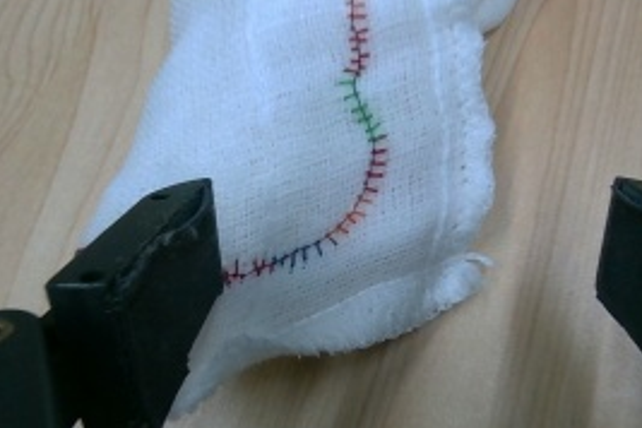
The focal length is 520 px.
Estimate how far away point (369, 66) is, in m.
0.11
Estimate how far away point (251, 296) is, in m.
0.10
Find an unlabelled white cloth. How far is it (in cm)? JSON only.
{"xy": [347, 152], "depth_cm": 10.9}
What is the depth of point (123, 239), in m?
0.07
